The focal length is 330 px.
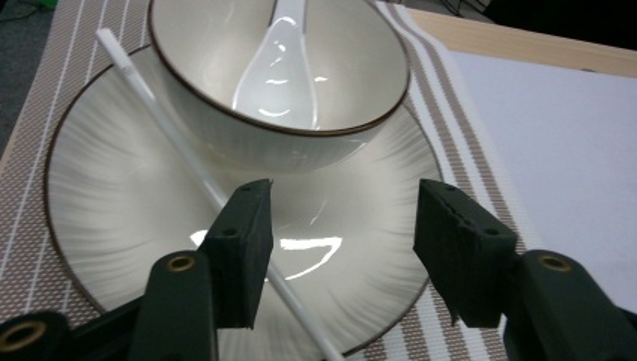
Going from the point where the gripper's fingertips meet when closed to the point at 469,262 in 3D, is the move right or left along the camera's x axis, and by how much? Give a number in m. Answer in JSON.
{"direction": "right", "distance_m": 0.025}

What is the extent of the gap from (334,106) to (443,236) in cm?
10.9

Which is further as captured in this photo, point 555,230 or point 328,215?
point 555,230

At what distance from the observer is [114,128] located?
15.8 centimetres

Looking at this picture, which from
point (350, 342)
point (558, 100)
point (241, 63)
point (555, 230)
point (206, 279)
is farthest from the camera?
point (558, 100)

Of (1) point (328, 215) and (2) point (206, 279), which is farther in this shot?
(1) point (328, 215)

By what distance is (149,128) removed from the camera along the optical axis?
0.17 m

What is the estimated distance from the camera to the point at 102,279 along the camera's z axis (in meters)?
0.12

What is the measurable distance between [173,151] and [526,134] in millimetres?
269

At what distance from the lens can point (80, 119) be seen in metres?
0.14

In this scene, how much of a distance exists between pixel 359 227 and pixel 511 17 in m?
1.66

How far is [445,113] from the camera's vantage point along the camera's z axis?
25.5 cm

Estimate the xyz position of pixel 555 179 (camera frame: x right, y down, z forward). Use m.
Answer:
(0.184, -0.001, 0.250)

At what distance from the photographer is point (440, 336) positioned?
165 mm

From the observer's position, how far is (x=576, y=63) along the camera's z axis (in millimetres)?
403

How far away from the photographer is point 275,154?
0.406 ft

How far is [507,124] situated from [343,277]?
20.4 centimetres

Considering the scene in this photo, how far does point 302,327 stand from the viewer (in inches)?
5.24

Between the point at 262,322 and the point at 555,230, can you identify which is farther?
the point at 555,230

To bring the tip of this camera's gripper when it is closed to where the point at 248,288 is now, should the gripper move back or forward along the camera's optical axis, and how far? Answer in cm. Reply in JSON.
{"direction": "back", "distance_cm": 4.1}

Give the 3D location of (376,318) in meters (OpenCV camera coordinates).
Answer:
(0.024, 0.057, 0.135)

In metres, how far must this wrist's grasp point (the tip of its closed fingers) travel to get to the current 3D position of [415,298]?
0.06

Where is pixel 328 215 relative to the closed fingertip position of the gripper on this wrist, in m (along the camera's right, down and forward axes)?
(-0.004, 0.012, 0.070)

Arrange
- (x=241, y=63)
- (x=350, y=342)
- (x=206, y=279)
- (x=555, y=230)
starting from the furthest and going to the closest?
(x=555, y=230)
(x=241, y=63)
(x=350, y=342)
(x=206, y=279)

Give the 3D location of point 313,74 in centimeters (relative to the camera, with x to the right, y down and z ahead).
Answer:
(-0.2, -5.8, 17.7)

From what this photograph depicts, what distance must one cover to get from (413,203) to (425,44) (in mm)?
187

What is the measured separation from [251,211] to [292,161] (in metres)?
0.05
